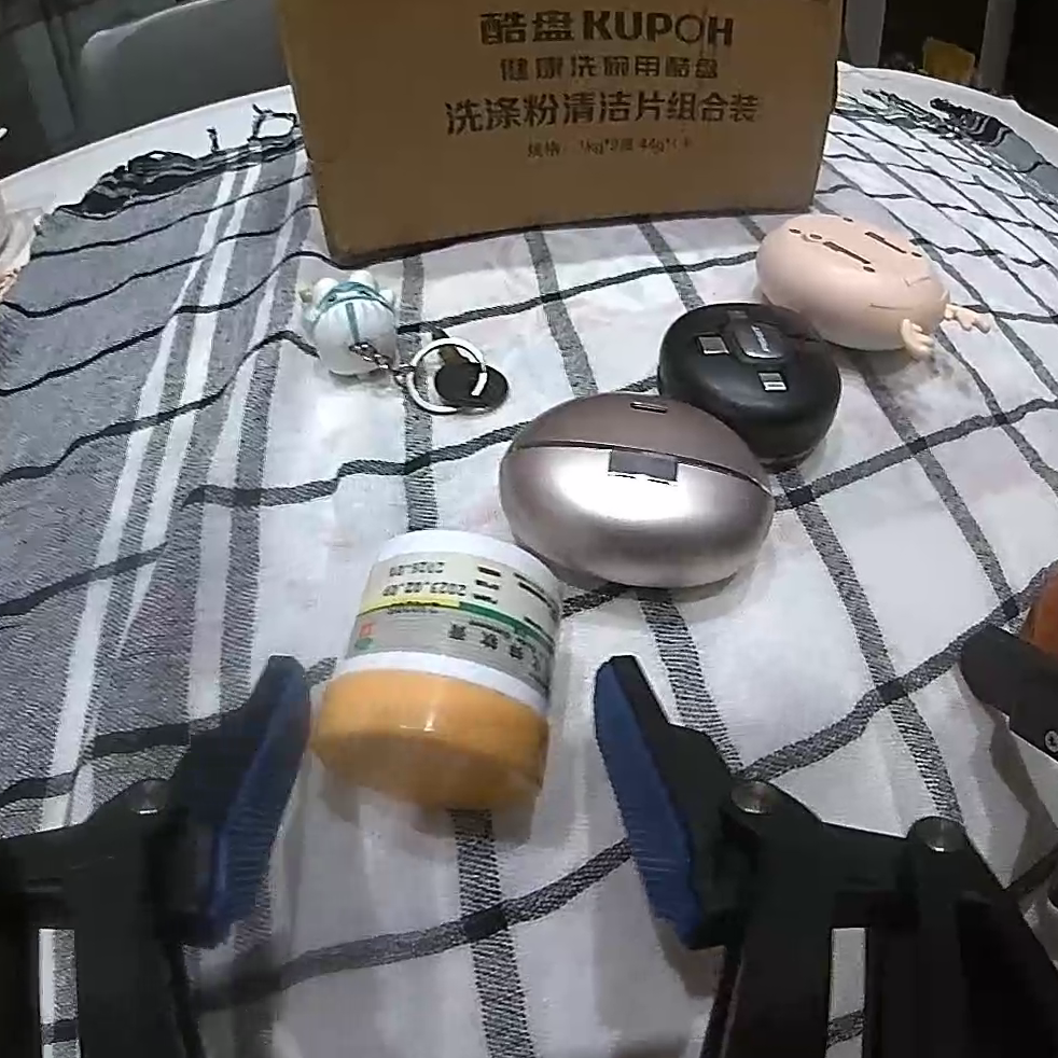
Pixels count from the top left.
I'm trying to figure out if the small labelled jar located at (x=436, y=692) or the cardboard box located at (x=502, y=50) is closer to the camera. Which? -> That's the small labelled jar.
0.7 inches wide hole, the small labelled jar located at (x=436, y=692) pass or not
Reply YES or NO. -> NO.
